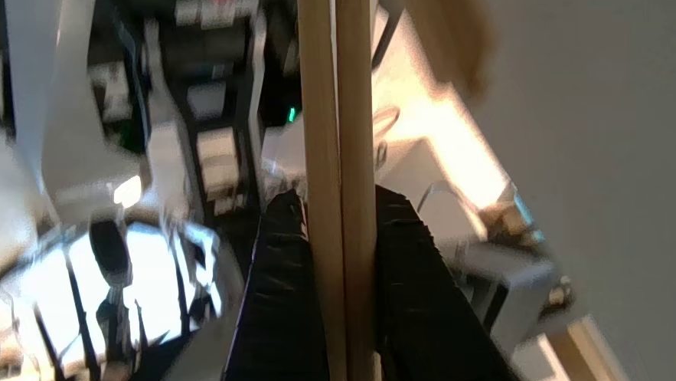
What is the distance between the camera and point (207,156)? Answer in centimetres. ~75.1 cm
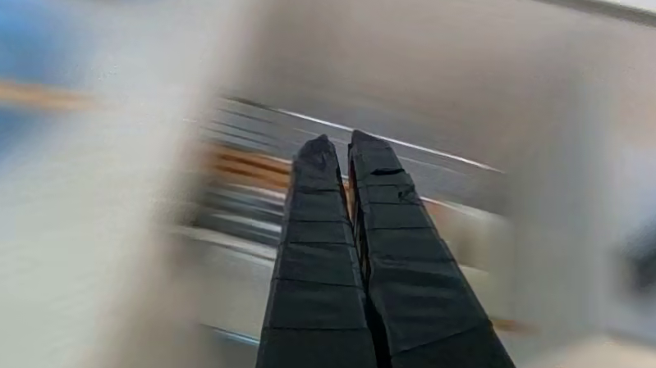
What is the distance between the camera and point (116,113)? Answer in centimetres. ~39.7 cm
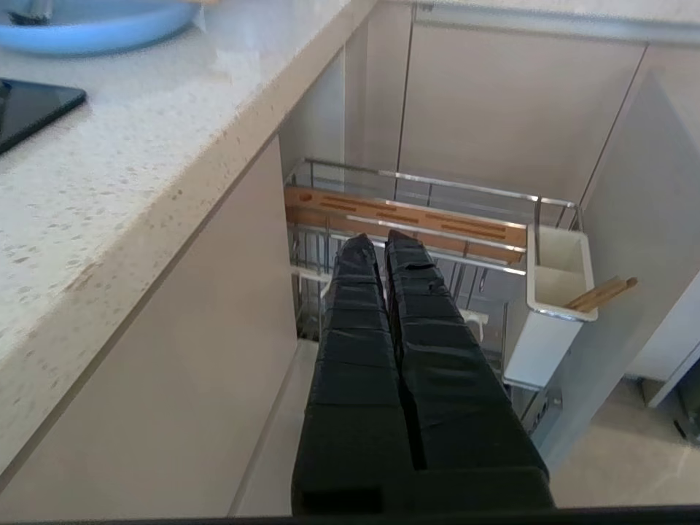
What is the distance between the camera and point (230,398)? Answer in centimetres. ~44.3 cm
